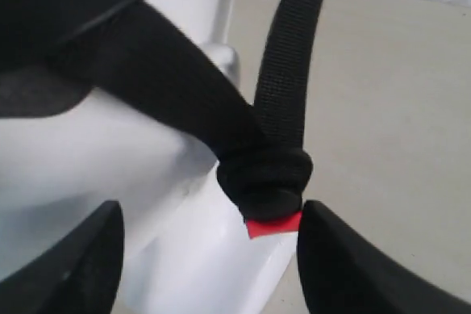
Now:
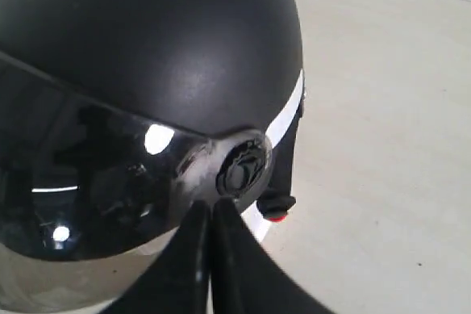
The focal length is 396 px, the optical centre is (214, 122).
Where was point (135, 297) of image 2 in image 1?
on the gripper
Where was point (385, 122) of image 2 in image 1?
[437, 161]
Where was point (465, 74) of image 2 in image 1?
out of view
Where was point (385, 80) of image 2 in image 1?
[435, 108]
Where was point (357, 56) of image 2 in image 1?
[394, 78]
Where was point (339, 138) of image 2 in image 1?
[369, 179]
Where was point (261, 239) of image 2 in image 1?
out of view
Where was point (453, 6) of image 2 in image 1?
out of view
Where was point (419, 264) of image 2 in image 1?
out of view
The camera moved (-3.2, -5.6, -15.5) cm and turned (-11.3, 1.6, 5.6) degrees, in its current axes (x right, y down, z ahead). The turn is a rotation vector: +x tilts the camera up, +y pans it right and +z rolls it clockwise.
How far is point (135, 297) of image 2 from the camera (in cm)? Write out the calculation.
Same point in image 1: it moves with the camera, so can't triangulate
Estimated depth ≈ 6.9 cm
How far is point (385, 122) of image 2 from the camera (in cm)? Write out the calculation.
Same point in image 1: (437, 161)
Lens distortion: small
With the camera's turn undone = (437, 161) rotated by (11.3, -1.6, -5.6) degrees = (423, 62)
Shift in y = 62 − 122 = -60 px
Pixels from centre = 62 − 122 = -60 px
Depth = (focal length × move down − pixels from centre × move ahead) ÷ shift = (396 × (-5.6) − (-60) × (-15.5)) ÷ (-60) = (-2217.6 − 930) ÷ (-60) = -3147.6 ÷ (-60) = 52.5 cm
